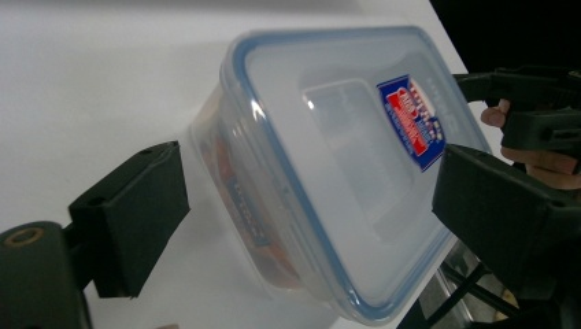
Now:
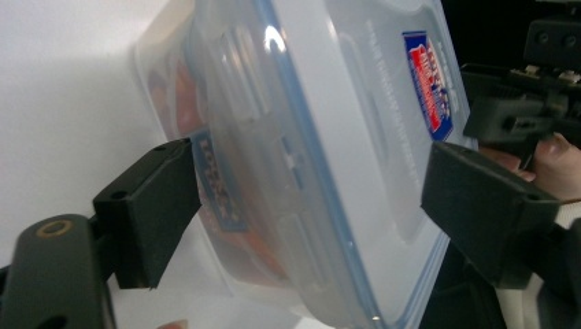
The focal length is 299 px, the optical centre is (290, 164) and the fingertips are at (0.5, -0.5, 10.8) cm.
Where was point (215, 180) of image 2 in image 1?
[246, 210]
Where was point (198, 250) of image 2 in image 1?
[243, 264]
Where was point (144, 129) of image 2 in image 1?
[200, 179]
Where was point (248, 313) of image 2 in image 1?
[286, 314]
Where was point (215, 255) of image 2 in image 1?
[255, 267]
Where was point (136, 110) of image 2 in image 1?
[194, 167]
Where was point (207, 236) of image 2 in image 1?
[248, 252]
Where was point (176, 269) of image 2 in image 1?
[227, 281]
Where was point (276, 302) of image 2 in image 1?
[307, 301]
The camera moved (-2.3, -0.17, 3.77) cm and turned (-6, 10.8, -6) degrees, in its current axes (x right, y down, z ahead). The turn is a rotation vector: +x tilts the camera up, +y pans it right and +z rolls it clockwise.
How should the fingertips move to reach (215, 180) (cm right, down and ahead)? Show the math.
Match in image 1: (246, 210)
Lens distortion: small
Without the rotation = (246, 210) rotated by (6, -10.8, 6) degrees = (184, 172)
Parallax in x = 184 - 215 = -31 px
Pixels from centre = 184 - 290 = -106 px
Depth = (focal length · move right - pixels from centre · move ahead) / parallax = (299 · (-2.3) - (-106) · 3.77) / (-31) = (-687.7 - (-399.62)) / (-31) = -288.08 / (-31) = 9.3 cm
Right of the camera = (x - centre x) · depth / focal length = (215 - 290) · 9.3 / 299 = -2.3 cm
Down from the camera = (y - centre y) · depth / focal length = (180 - 164) · 9.3 / 299 = 0.5 cm
Offset = (right, down, depth) - fingertips = (-2.3, 0.5, 9.3) - (0.5, -0.5, 10.8) = (-2.8, 1.0, -1.5) cm
Between the fingers? maybe
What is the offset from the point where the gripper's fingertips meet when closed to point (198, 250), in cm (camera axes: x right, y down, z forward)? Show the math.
Match in image 1: (243, 264)
Lens distortion: small
Without the rotation = (243, 264) rotated by (6, -10.8, 6) degrees = (176, 226)
Parallax in y = 226 - 250 = -24 px
Pixels from centre = 226 - 164 = 62 px
Depth = (focal length · move down - pixels from centre · move ahead) / parallax = (299 · (-0.17) - 62 · 3.77) / (-24) = (-50.83 - 233.74) / (-24) = -284.57 / (-24) = 11.9 cm
Right of the camera = (x - centre x) · depth / focal length = (198 - 290) · 11.9 / 299 = -3.7 cm
Down from the camera = (y - centre y) · depth / focal length = (250 - 164) · 11.9 / 299 = 3.4 cm
Offset = (right, down, depth) - fingertips = (-3.7, 3.4, 11.9) - (0.5, -0.5, 10.8) = (-4.2, 3.9, 1.1) cm
Between the fingers? no
